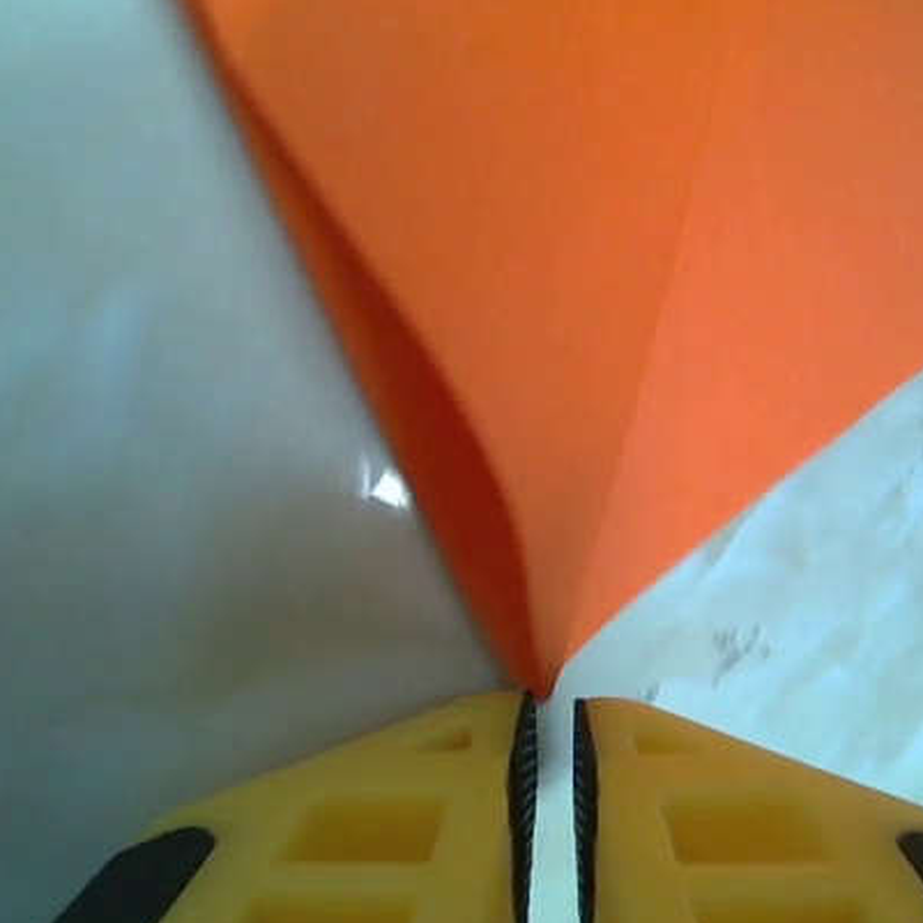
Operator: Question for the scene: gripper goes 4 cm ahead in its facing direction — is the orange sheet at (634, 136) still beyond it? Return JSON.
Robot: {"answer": false}
